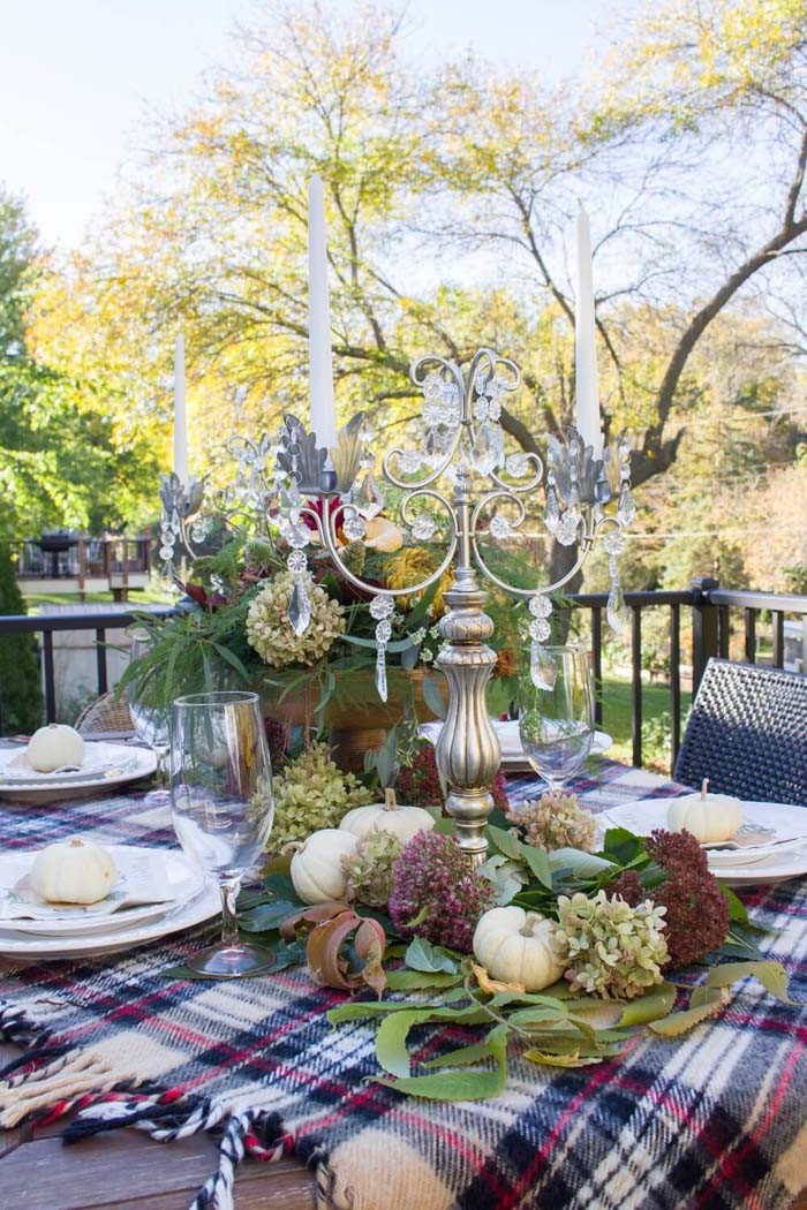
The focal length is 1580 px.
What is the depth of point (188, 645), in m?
1.636
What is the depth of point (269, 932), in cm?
134.8
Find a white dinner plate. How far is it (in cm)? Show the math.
Location: (514, 743)
Edge pixels: (420, 731), (606, 750)
Apparent size = √((606 - 420)² + (750 - 731)²) = 187 px
Actual size ≈ 24.3 cm
Distance from the camera = focal length × actual size / apparent size = 1580 × 24.3 / 187 = 205.3 cm
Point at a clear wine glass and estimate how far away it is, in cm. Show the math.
Location: (221, 808)
Edge pixels: (215, 695), (231, 977)
Apparent size = √((231 - 215)² + (977 - 695)²) = 282 px
Actual size ≈ 22.7 cm
Distance from the camera = focal length × actual size / apparent size = 1580 × 22.7 / 282 = 127.2 cm
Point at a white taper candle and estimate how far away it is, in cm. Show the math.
Location: (318, 322)
Edge pixels: (314, 176), (323, 445)
Apparent size = √((323 - 314)² + (445 - 176)²) = 269 px
Actual size ≈ 22.0 cm
Distance from the camera = focal length × actual size / apparent size = 1580 × 22.0 / 269 = 129.2 cm
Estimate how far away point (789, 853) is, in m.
1.500
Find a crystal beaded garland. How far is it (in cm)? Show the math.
Location: (382, 638)
Edge pixels: (382, 596), (382, 700)
Apparent size = 700 - 596 = 104 px
Actual size ≈ 8.8 cm
Distance from the camera = focal length × actual size / apparent size = 1580 × 8.8 / 104 = 133.7 cm
